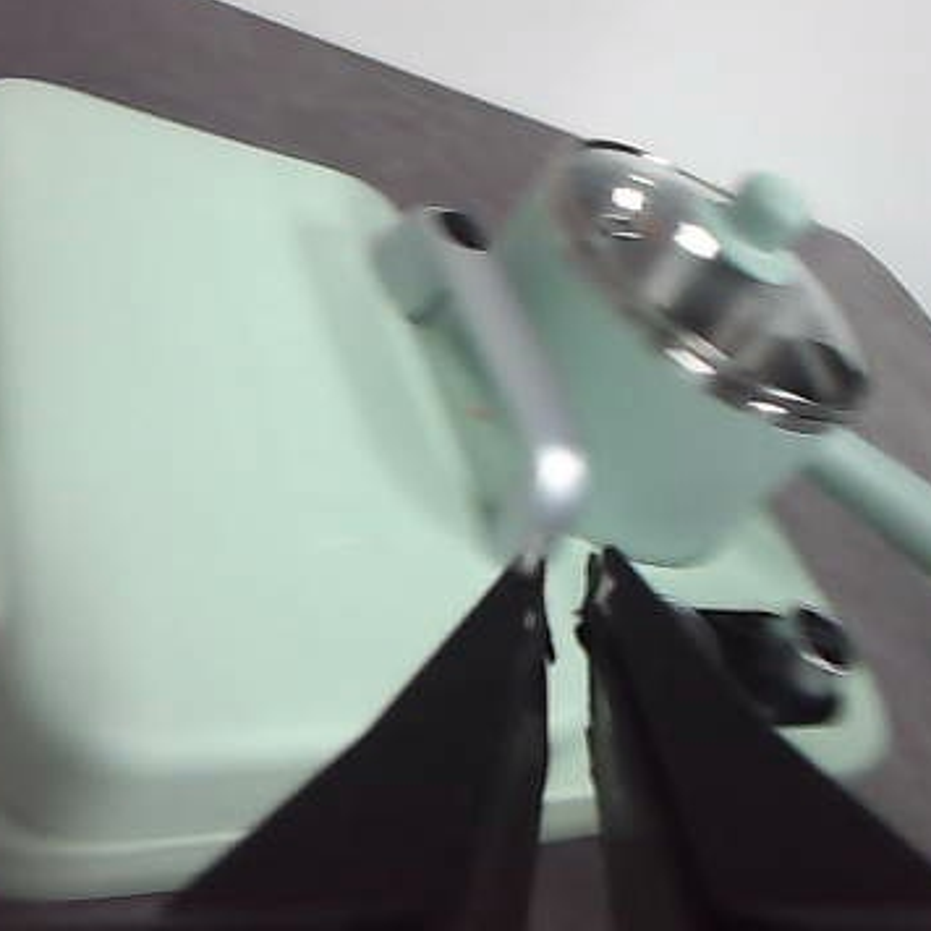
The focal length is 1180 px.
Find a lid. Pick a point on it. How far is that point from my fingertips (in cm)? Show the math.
Where the fingertips would meet: at (578, 589), depth ≈ 12.3 cm
Lid: at (691, 257), depth ≈ 45.6 cm
Forward = object depth - fingertip depth = 45.6 - 12.3 = 33.3 cm
Right of the fingertips ≈ 4.6 cm
Down from the fingertips ≈ -4.8 cm
Straight-line distance = √(forward² + right² + down²) = √(33.3² + 4.6² + (-4.8)²) = 34.0 cm
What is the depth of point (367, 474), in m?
0.344
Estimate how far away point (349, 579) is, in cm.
30.8
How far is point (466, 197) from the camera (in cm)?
74.6
